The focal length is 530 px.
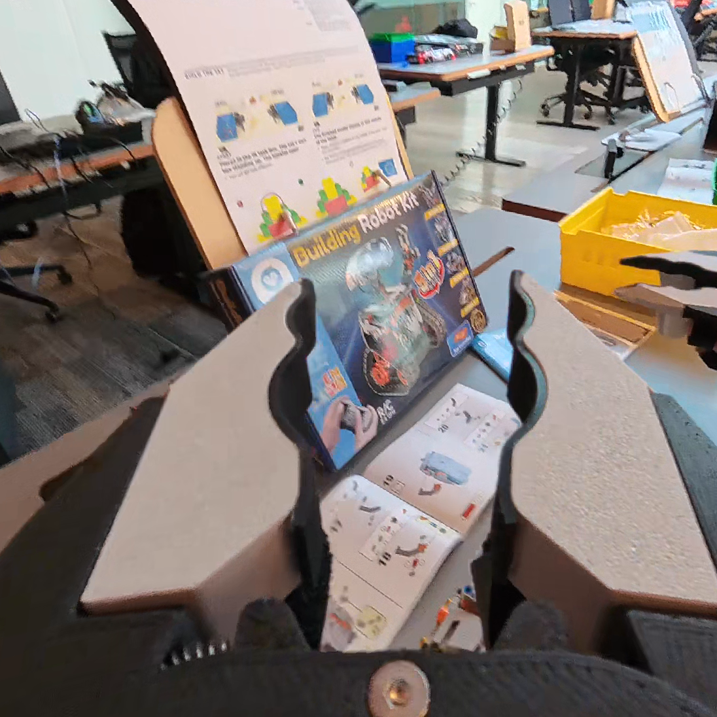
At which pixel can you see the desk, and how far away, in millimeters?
(691,386), 601 millimeters

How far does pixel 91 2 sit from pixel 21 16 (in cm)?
50.2

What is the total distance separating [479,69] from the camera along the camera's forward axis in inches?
101.76

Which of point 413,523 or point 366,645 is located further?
point 413,523

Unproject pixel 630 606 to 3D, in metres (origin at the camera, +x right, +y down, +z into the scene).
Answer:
(0.033, 0.029, 0.060)

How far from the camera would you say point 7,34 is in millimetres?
3721

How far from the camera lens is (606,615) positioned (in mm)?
61

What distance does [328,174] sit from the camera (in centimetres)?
63.2

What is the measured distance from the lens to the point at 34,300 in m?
2.30

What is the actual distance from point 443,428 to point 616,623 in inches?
21.19

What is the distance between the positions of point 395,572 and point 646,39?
152.3cm

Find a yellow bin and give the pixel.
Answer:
(670,243)

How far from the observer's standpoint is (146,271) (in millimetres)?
2642

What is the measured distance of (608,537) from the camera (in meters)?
0.07

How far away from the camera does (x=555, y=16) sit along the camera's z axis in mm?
4316

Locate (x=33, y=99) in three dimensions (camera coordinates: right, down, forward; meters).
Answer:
(-2.263, -1.873, 3.968)

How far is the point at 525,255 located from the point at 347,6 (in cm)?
49.9
